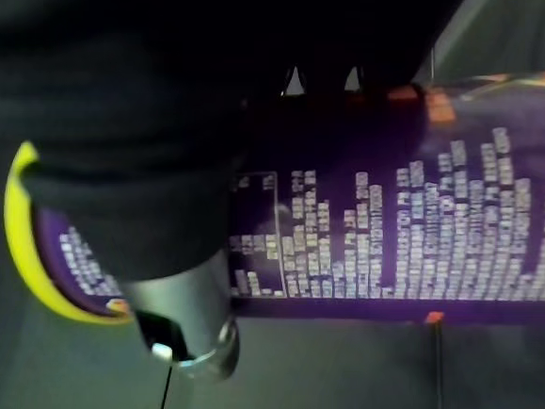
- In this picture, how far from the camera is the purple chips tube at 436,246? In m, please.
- Approx. 0.071m
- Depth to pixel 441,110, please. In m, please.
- Approx. 0.072m
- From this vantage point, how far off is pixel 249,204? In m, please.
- Approx. 0.076m
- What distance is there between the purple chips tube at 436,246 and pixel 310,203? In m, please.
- Approx. 0.033m
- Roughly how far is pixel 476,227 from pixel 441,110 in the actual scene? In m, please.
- Approx. 0.030m
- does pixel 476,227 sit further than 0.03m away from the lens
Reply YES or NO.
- YES
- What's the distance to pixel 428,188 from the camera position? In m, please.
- Approx. 0.069m
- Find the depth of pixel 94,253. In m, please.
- Approx. 0.063m
